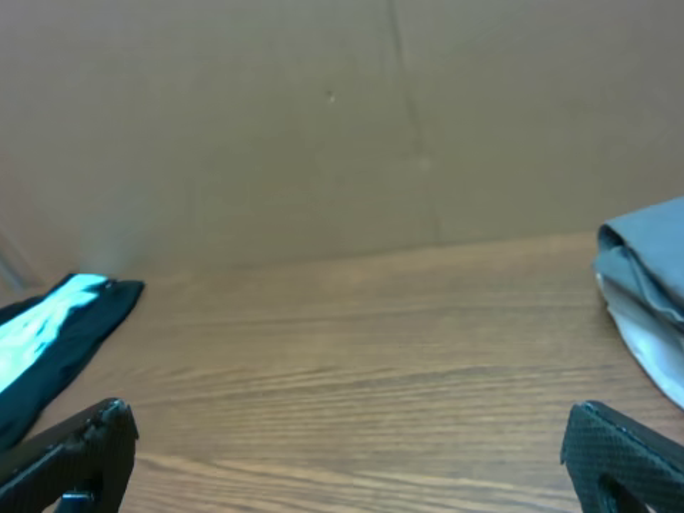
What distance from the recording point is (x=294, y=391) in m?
0.468

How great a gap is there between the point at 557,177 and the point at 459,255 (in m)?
0.157

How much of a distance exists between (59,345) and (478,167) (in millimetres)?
632

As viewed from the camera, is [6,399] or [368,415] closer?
[368,415]

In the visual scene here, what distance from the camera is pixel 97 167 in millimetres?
755

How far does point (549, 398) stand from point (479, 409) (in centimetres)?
5.7

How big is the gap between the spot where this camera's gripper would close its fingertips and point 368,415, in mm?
336

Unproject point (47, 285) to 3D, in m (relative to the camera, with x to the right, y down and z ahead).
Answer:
(-0.603, 0.060, 0.952)

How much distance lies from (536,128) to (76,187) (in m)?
0.729

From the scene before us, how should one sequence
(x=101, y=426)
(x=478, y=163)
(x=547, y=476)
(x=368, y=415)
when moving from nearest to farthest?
(x=101, y=426), (x=547, y=476), (x=368, y=415), (x=478, y=163)

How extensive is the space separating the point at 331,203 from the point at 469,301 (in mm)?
254

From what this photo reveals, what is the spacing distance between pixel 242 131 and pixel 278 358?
322 mm

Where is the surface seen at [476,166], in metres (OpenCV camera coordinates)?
(0.172, -0.116, 0.587)

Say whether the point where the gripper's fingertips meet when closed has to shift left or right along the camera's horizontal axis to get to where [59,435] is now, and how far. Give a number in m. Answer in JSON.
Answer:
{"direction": "left", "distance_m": 0.047}

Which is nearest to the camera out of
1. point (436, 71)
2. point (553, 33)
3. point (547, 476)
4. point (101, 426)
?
point (101, 426)

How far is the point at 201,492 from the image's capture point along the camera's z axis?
1.263ft

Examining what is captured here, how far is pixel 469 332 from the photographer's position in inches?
18.74

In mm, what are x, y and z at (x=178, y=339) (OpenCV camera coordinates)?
(-218, 112, 623)

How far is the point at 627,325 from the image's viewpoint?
0.394m

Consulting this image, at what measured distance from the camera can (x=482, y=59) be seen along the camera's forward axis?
0.521 m

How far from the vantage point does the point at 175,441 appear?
17.63 inches

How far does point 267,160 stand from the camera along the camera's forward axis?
26.13 inches

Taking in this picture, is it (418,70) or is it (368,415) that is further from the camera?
(418,70)

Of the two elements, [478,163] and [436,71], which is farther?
[478,163]

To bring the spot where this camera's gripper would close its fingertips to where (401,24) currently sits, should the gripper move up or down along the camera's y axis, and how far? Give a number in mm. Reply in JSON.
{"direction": "up", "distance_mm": 299}

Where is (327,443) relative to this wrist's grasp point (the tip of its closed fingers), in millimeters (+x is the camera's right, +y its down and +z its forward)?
(-14, 126, 301)

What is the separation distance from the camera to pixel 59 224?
851 millimetres
